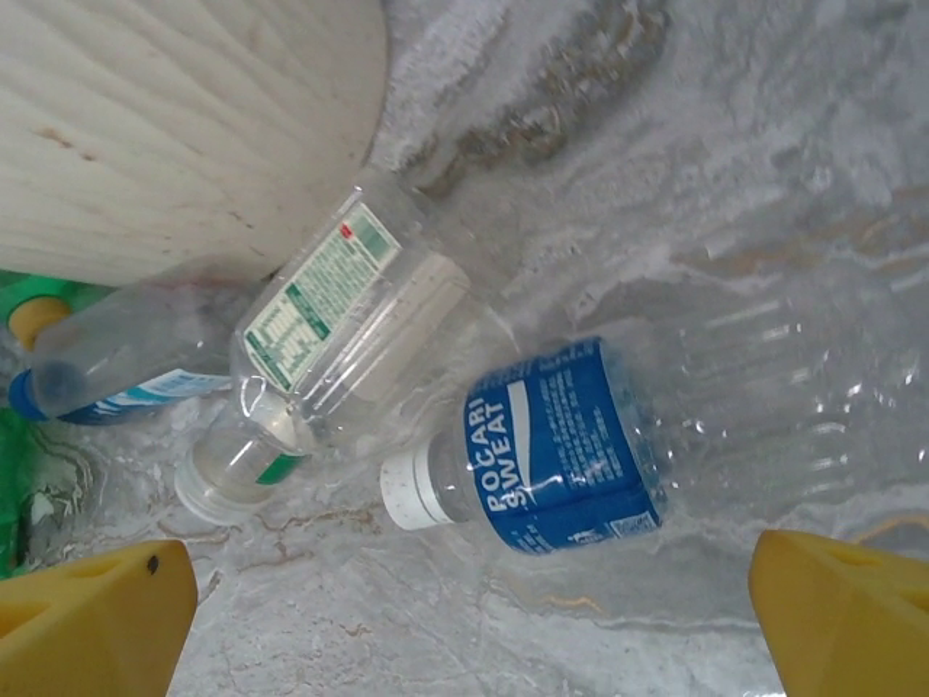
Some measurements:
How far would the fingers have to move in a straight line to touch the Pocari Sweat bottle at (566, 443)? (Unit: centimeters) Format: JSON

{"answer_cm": 7.0}

